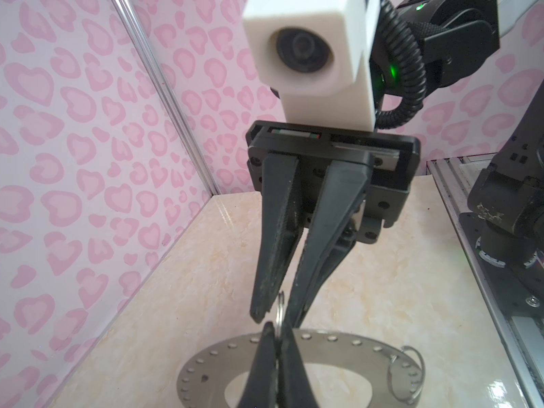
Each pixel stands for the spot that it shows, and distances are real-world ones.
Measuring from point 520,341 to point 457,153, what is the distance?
1.511 feet

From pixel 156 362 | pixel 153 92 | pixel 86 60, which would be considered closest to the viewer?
pixel 156 362

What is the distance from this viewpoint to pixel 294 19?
0.061m

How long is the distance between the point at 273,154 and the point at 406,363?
0.116 metres

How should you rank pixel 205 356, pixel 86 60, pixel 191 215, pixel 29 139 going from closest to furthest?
1. pixel 205 356
2. pixel 29 139
3. pixel 86 60
4. pixel 191 215

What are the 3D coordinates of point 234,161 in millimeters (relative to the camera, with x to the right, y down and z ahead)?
(-134, -144, 828)

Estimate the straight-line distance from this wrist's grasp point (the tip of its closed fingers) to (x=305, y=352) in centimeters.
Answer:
1.7

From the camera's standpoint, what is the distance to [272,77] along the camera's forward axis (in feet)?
0.271

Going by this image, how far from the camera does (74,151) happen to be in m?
0.516

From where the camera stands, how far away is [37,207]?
0.454 m

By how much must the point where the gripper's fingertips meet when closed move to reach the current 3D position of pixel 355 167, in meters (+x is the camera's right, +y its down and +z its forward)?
(0.041, -0.068, 0.019)

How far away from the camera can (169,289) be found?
1.828ft

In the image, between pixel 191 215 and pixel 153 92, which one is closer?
pixel 153 92

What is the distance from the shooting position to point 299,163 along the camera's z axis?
0.416 feet

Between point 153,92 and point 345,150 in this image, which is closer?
point 345,150

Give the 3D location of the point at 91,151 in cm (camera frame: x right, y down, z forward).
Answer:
(-42.5, -11.5, 54.5)

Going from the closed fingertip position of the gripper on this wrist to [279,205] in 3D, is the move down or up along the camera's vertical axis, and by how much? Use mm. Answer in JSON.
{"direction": "up", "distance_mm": 50}

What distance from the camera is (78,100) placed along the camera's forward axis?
20.80 inches

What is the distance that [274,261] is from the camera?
4.35 inches

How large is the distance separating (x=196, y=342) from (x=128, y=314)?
0.724 ft

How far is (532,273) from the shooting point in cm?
32.6

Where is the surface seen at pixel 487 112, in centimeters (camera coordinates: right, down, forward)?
(51.1, -20.2, 53.3)

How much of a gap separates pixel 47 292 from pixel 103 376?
0.622 feet

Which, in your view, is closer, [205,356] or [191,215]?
[205,356]

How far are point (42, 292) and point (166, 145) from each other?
0.458m

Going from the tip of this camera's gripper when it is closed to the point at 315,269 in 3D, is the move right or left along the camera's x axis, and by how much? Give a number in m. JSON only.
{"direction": "right", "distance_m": 0.019}

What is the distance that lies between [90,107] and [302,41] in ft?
2.208
